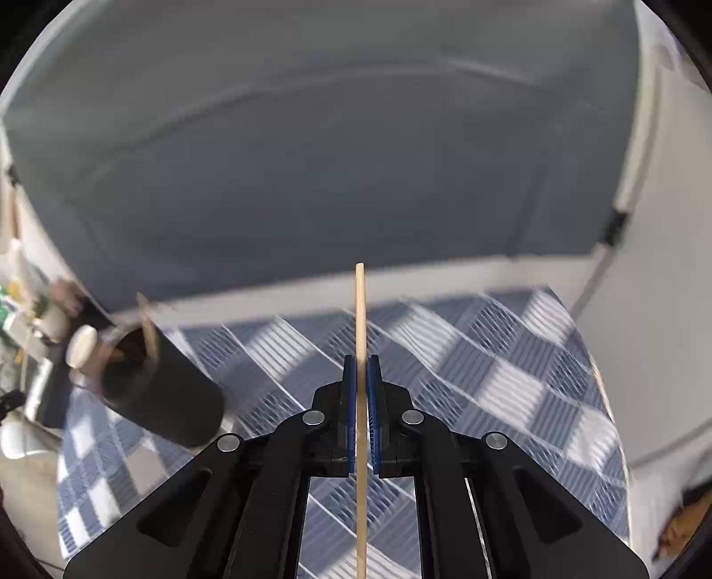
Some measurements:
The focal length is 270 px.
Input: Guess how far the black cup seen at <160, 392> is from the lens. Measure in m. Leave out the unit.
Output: 0.204
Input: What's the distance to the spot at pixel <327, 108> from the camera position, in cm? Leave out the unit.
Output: 25.2
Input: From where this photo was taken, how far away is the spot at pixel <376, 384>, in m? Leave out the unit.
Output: 0.098
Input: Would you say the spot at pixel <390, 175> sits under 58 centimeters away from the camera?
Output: Yes
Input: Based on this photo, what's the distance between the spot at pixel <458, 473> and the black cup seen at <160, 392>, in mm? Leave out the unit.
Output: 266
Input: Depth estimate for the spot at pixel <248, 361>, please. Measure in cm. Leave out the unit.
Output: 37.7
